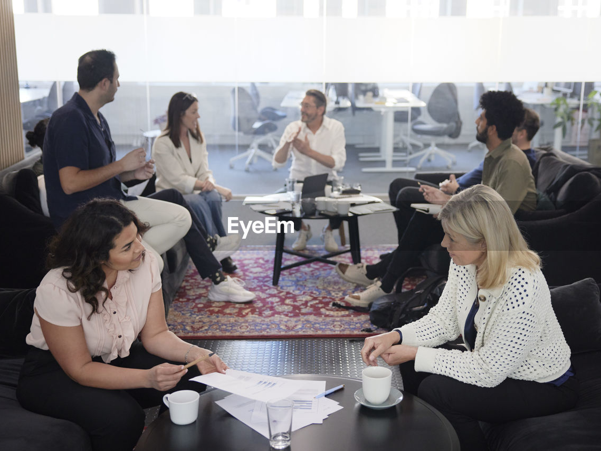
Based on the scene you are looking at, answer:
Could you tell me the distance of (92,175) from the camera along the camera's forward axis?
3.19m

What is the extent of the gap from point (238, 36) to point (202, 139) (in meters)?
2.24

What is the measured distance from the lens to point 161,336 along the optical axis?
87.9 inches

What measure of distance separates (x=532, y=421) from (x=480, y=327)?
31 centimetres

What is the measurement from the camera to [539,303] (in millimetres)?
1924

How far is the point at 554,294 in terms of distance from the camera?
2378mm

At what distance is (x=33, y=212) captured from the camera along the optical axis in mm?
3470

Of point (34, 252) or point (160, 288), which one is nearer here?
point (160, 288)

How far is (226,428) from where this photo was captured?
1729mm

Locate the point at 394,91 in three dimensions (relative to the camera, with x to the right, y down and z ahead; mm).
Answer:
(995, -1416, 6986)

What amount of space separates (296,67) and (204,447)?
5652mm

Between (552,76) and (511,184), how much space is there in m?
3.77

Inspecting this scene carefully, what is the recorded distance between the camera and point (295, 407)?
182 centimetres

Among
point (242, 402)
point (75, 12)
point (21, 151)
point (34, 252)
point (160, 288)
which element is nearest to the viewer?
point (242, 402)

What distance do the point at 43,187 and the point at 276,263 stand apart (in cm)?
150

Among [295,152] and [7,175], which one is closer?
[7,175]

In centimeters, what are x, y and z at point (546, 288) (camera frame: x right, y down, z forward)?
(74, 19, 197)

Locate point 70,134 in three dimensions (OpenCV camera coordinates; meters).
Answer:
(-1.09, -0.43, 3.15)

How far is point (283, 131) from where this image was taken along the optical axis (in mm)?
7110

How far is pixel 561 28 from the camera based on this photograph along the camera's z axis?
6786mm

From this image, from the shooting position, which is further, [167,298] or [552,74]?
[552,74]

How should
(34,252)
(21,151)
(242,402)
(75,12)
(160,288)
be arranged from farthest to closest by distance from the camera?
(75,12) > (21,151) > (34,252) > (160,288) > (242,402)

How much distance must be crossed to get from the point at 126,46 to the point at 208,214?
9.72 ft
